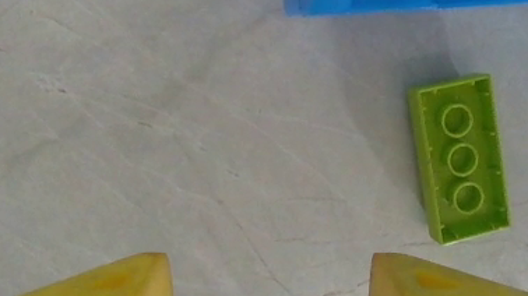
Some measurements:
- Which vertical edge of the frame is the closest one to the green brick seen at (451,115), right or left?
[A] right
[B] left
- A
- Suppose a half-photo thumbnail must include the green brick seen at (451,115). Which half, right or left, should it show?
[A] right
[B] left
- A
